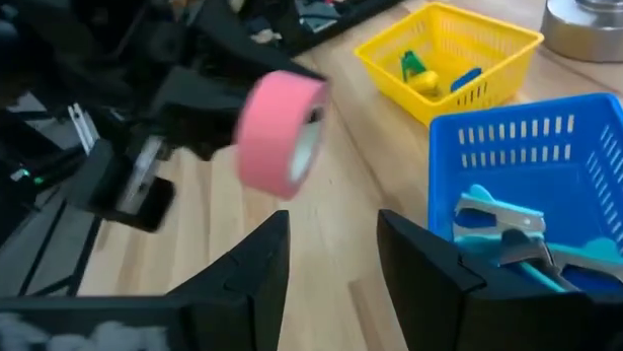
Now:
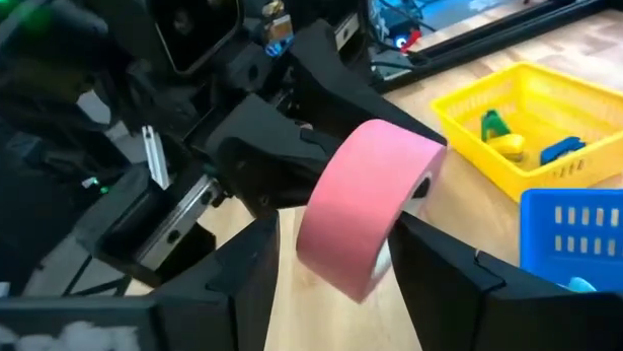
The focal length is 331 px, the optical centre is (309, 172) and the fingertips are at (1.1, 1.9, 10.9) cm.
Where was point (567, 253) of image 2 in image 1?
[472, 168]
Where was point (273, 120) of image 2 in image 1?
[198, 82]
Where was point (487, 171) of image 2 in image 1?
[408, 108]
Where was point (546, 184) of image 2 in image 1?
[452, 110]
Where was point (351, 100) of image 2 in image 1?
[253, 57]
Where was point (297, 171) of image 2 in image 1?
[226, 119]
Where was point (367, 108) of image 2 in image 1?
[266, 62]
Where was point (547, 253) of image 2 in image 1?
[455, 170]
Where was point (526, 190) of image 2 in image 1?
[434, 118]
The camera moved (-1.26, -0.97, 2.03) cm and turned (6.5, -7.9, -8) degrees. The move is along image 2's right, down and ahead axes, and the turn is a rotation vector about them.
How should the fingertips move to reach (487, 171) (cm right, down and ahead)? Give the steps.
Same point in image 1: (408, 108)
Lens distortion: small
Corrected for the turn = (408, 108) rotated by (-6.5, 7.9, 8) degrees = (464, 162)
Shift in x = 464 − 487 = -23 px
Pixels from centre = 464 − 309 = 155 px
Depth = (focal length × move right − pixels from centre × move ahead) ÷ shift = (331 × (-1.26) − 155 × 2.03) ÷ (-23) = (-417.06 − 314.65) ÷ (-23) = -731.71 ÷ (-23) = 31.8 cm
Right of the camera ≈ 17.3 cm
Down from the camera ≈ 0.0 cm
Offset = (right, down, depth) − fingertips = (17.3, 0.0, 31.8) − (1.1, 1.9, 10.9) = (16.2, -1.9, 20.9) cm
Is that point where the fingertips would close? no
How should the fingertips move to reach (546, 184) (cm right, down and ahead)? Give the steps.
Same point in image 1: (452, 110)
Lens distortion: small
Corrected for the turn = (452, 110) rotated by (-6.5, 7.9, 8) degrees = (513, 170)
Shift in x = 513 − 546 = -33 px
Pixels from centre = 513 − 309 = 204 px
Depth = (focal length × move right − pixels from centre × move ahead) ÷ shift = (331 × (-1.26) − 204 × 2.03) ÷ (-33) = (-417.06 − 414.12) ÷ (-33) = -831.18 ÷ (-33) = 25.2 cm
Right of the camera ≈ 18.3 cm
Down from the camera ≈ 0.9 cm
Offset = (right, down, depth) − fingertips = (18.3, 0.9, 25.2) − (1.1, 1.9, 10.9) = (17.2, -1.0, 14.3) cm
Is that point where the fingertips would close? no
